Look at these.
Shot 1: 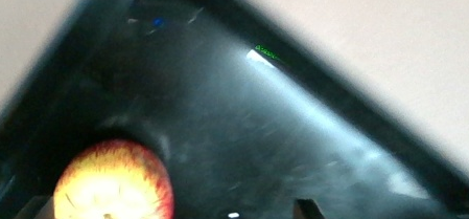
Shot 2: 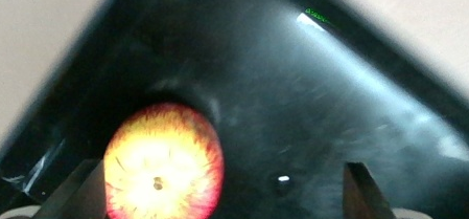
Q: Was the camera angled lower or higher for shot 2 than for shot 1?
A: Lower.
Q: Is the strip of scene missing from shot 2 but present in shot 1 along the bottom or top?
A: Top.
